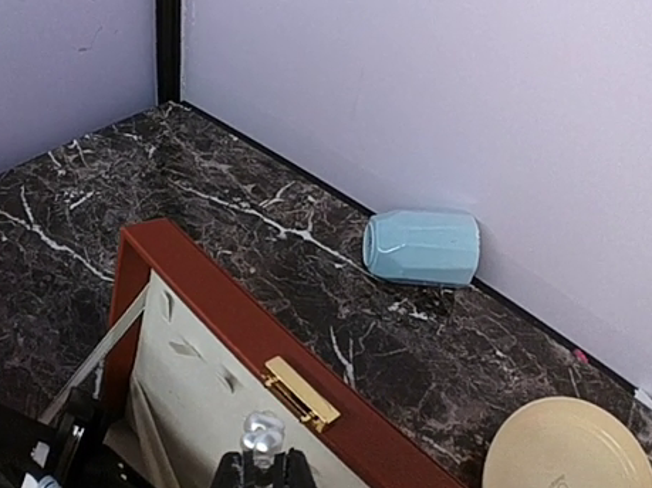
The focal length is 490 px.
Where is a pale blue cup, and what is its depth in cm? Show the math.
Position in the image: (411, 246)
Edges: (419, 282), (423, 211)
Apparent size = √((423 − 419)² + (282 − 211)²) = 71 px
True size ≈ 7.3 cm
Distance = focal length × true size / apparent size = 490 × 7.3 / 71 = 50.4 cm
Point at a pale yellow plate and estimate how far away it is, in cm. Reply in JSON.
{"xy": [568, 475], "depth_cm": 34.2}
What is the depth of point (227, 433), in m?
0.217
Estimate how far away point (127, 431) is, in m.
0.308
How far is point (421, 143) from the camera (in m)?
0.530
